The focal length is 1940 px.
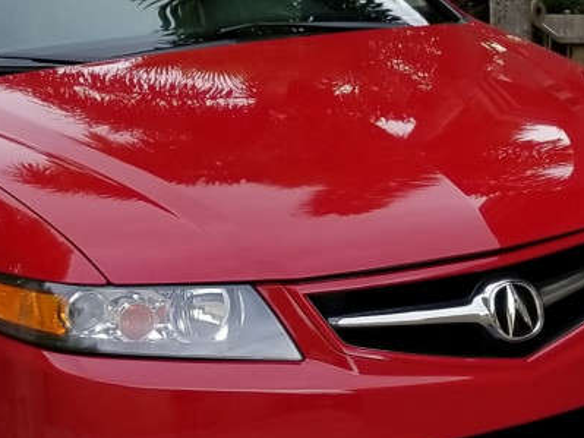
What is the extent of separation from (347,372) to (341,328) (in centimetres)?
9

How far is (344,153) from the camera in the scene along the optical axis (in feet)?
13.0

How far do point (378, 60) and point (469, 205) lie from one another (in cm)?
93

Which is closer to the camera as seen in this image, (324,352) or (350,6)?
(324,352)

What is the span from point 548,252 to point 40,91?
1.26m

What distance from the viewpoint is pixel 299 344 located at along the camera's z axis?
357 cm

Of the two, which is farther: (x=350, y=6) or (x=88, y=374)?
(x=350, y=6)

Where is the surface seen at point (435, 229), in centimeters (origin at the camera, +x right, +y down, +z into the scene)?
(27, 2, 371)

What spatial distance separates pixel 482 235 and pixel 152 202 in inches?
25.0

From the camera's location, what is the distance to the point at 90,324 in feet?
11.8

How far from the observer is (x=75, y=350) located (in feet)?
11.7

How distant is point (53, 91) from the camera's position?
172 inches

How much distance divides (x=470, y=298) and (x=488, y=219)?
175 millimetres

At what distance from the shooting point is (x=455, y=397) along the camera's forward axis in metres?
3.65

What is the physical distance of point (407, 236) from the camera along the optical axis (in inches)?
145

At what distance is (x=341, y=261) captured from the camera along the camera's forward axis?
143 inches

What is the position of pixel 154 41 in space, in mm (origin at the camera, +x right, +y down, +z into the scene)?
(-336, -433, 4744)

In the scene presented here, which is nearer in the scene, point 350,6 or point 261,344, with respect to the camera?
point 261,344

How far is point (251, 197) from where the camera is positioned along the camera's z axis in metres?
3.78

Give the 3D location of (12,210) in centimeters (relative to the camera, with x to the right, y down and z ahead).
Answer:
(-55, -2, 378)

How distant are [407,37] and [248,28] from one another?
1.33 ft
